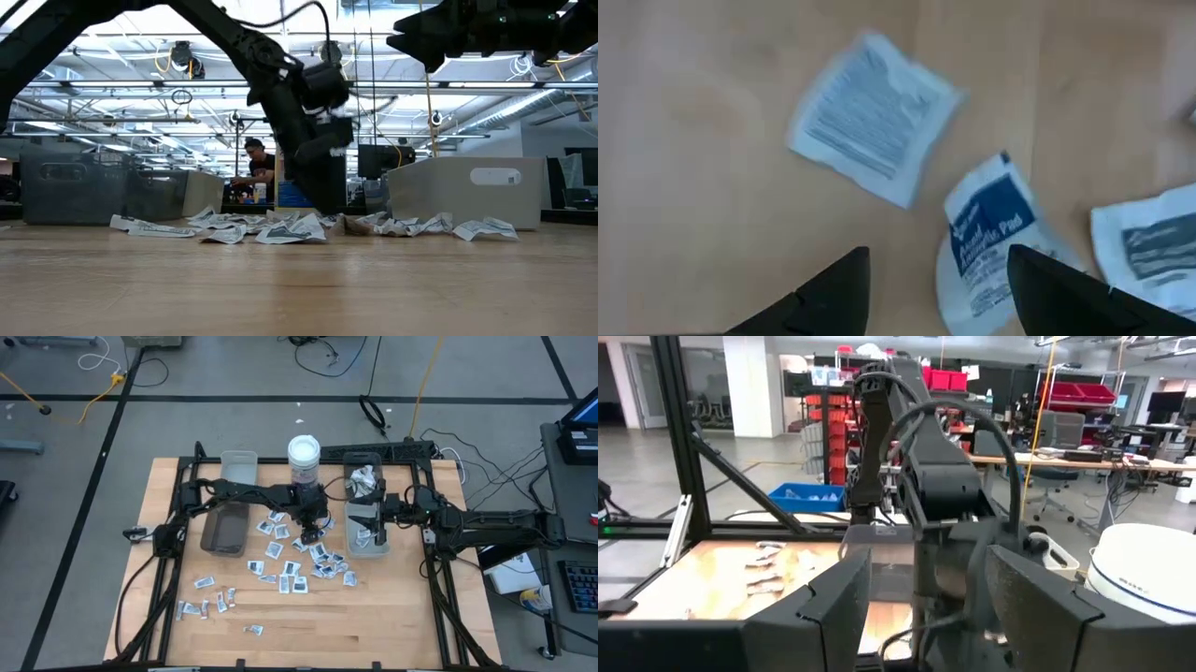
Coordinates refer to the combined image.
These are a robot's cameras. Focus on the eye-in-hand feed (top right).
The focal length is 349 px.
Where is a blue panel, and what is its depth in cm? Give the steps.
Position in the image: (996, 210)
Opposite edges: (951, 247), (1020, 195)
Size in pixels = √((1020 − 951)² + (247 − 195)²) = 86 px
Real size ≈ 2.9 cm
Depth = focal length × real size / size in pixels = 349 × 2.9 / 86 = 11.8 cm
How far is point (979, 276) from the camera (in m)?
0.115
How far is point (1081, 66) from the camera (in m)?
0.127
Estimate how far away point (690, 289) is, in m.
0.113
